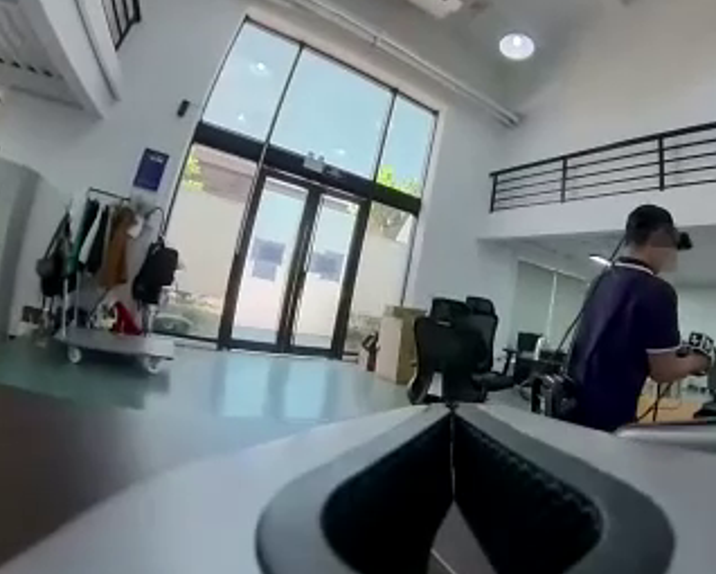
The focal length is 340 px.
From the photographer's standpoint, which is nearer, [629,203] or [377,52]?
[629,203]

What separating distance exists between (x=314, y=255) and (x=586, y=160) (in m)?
4.332

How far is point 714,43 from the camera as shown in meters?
2.156

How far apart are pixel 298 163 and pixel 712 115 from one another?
5.613 m

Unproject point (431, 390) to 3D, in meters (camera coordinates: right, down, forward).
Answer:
(0.484, 0.730, 2.321)

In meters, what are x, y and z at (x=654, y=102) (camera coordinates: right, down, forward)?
(3.919, -2.500, 3.061)

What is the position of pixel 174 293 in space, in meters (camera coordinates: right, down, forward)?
(-2.314, 0.120, 4.310)

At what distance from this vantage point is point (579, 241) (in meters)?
5.035

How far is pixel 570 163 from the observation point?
435.5 centimetres

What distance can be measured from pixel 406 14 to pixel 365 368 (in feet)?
18.575

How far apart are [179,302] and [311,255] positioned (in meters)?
1.854

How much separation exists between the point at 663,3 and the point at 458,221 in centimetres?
508.7

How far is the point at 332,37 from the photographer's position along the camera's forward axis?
4.472m

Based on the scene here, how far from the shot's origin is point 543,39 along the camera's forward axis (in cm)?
448.2

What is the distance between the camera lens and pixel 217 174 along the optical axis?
4346 mm

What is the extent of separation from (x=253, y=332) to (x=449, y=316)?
325.0 centimetres

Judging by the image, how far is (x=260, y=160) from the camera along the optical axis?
4506 millimetres

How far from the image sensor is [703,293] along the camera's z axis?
17.892ft

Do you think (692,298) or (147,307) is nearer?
(147,307)

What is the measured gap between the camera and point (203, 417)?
101.74 inches

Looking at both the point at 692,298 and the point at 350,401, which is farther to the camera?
the point at 692,298
